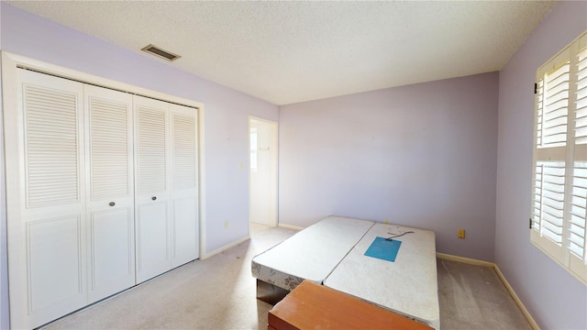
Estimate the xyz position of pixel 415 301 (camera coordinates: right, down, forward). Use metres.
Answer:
(0.86, 0.96, 1.50)

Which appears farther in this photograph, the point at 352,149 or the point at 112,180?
the point at 352,149

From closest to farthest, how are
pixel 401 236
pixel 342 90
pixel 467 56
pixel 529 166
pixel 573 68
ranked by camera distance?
pixel 573 68 → pixel 529 166 → pixel 467 56 → pixel 401 236 → pixel 342 90

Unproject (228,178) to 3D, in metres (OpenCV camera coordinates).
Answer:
(-0.98, 0.20, 3.22)

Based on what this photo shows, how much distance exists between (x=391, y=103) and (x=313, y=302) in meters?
2.93

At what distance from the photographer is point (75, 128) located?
1.81 metres

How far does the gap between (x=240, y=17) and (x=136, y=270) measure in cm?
263

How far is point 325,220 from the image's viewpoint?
338cm

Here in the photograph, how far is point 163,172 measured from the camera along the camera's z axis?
2.47m

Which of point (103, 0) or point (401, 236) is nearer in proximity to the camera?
point (103, 0)

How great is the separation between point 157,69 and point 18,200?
161cm

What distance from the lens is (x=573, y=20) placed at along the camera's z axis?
1.31m

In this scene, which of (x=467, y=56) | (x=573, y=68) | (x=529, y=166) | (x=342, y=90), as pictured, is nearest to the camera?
(x=573, y=68)

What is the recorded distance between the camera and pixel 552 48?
1.53m

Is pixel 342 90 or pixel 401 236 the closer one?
pixel 401 236

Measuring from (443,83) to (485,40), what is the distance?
97 cm

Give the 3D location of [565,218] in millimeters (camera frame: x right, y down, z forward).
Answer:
(1674, 330, 1309)

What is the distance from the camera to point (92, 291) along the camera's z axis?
1920 millimetres

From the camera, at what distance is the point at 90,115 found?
6.20ft

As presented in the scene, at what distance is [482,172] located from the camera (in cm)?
267

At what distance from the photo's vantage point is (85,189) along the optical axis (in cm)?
188

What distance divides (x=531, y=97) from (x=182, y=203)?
12.1 ft

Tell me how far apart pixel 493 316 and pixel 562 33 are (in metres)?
2.21
